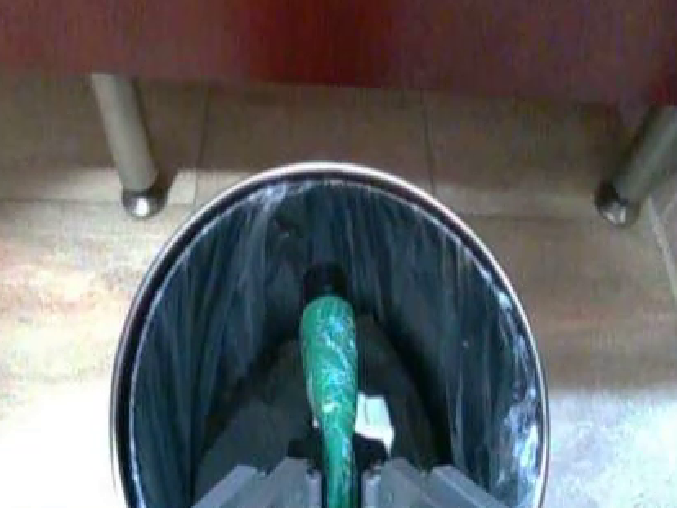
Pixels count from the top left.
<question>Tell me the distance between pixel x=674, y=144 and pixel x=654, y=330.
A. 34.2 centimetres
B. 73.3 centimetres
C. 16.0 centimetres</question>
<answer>C</answer>
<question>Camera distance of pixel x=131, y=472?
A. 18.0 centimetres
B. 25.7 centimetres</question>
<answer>B</answer>
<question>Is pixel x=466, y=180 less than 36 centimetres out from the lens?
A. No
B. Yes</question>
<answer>A</answer>
